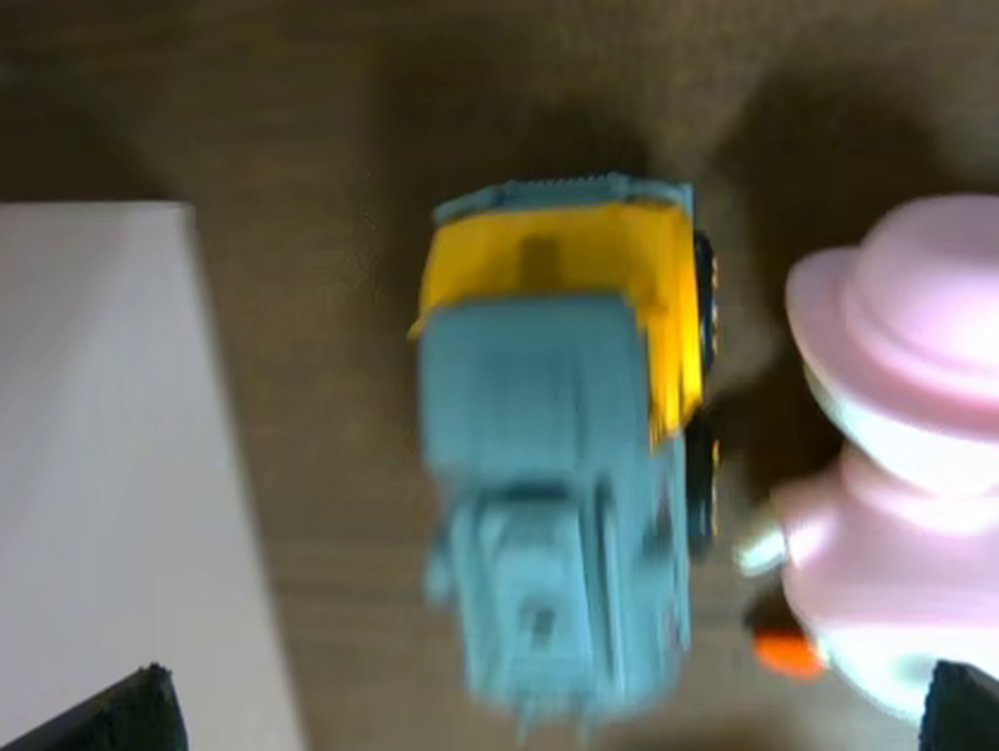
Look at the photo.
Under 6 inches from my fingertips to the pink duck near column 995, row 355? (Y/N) Y
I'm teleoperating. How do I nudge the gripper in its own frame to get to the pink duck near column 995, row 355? right by 3.0 inches, up by 1.1 inches, forward by 2.0 inches
